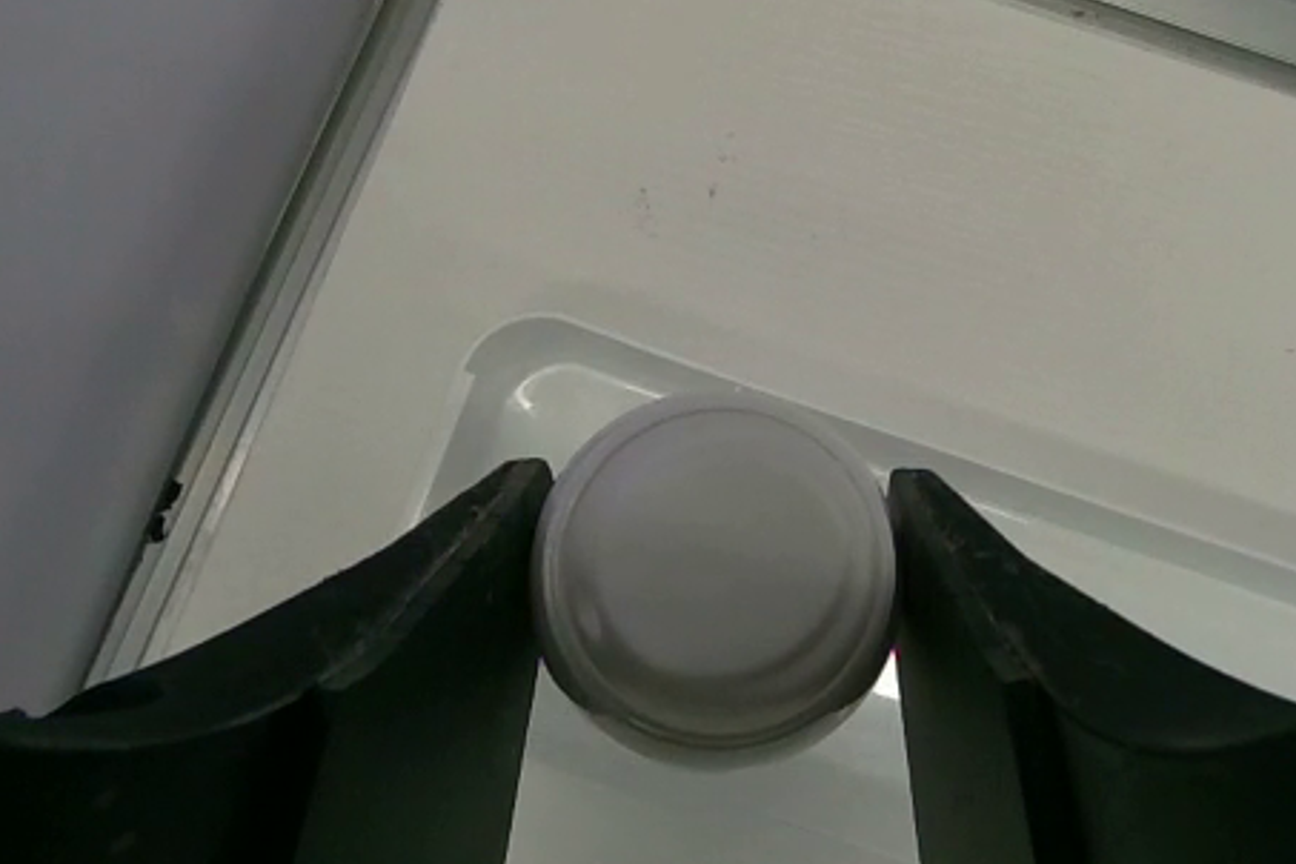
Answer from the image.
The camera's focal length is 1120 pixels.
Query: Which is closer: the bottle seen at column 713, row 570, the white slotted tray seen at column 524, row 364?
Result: When the bottle seen at column 713, row 570 and the white slotted tray seen at column 524, row 364 are compared by distance to the camera, the closer is the bottle.
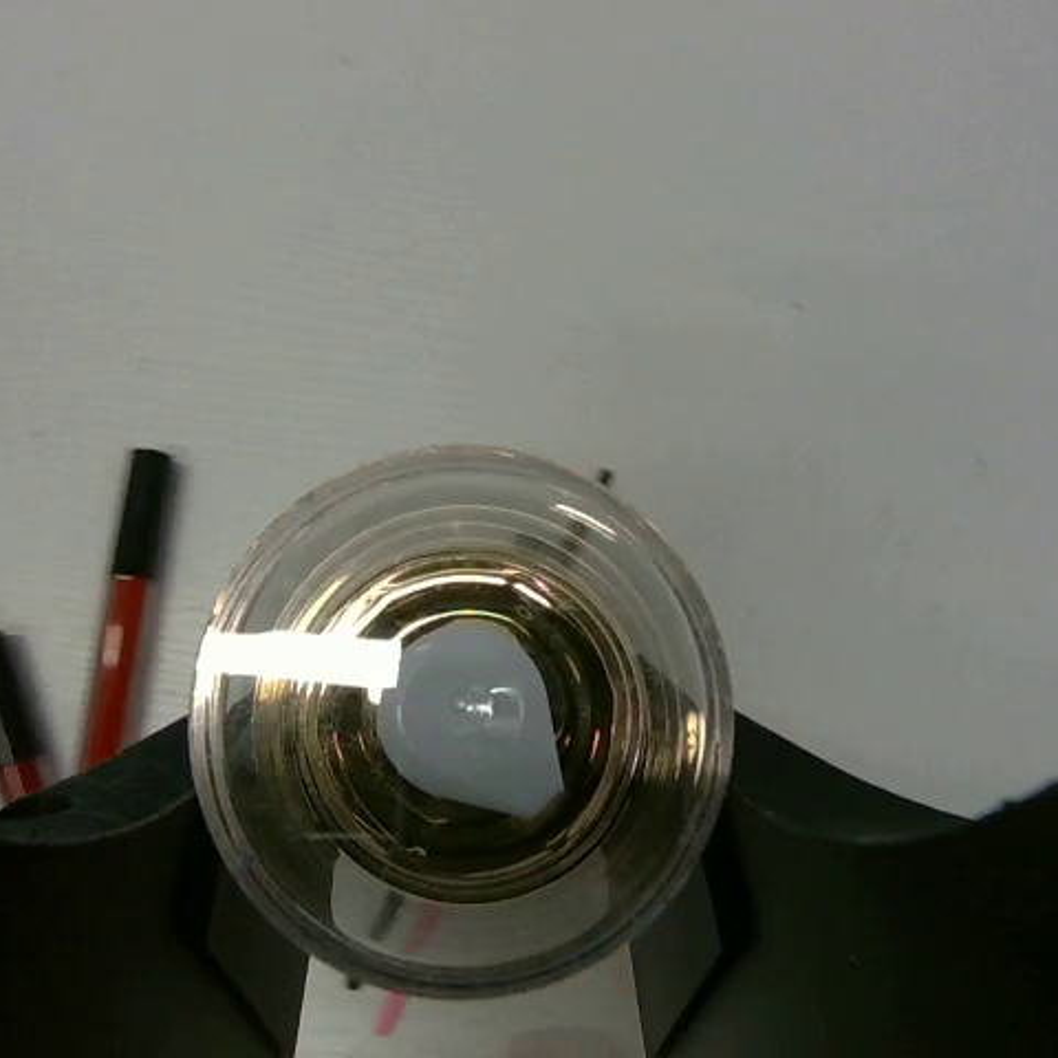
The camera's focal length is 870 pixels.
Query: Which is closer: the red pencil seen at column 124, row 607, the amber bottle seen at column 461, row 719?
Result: When the red pencil seen at column 124, row 607 and the amber bottle seen at column 461, row 719 are compared by distance to the camera, the closer is the amber bottle.
